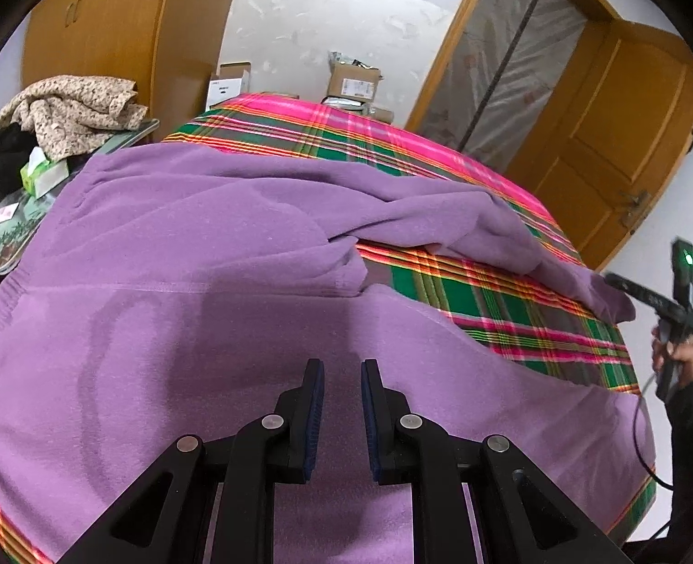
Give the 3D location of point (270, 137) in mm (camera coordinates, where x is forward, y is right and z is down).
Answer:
(328, -99, -191)

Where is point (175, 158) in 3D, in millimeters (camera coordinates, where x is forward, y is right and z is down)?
(217, -164, -121)

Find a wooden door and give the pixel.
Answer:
(621,131)

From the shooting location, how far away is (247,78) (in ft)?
3.207

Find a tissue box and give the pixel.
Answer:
(41,174)

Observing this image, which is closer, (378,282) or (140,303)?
(140,303)

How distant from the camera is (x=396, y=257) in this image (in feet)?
0.771

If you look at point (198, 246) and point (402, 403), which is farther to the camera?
point (198, 246)

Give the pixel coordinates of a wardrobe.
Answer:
(118, 39)

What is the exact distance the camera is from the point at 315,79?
3.383ft

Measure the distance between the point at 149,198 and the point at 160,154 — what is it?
2.89 inches

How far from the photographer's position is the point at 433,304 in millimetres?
213

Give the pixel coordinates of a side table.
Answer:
[8,240]

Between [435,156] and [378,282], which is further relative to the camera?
[435,156]

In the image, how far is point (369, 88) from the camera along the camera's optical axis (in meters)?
0.978

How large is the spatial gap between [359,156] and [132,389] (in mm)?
358

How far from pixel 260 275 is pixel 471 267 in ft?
0.679

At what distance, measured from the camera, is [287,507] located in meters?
0.088

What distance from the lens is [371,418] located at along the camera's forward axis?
0.263 feet

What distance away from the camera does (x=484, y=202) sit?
0.766ft

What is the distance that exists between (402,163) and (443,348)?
1.041ft

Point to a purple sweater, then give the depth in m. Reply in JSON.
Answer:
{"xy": [209, 300], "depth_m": 0.137}
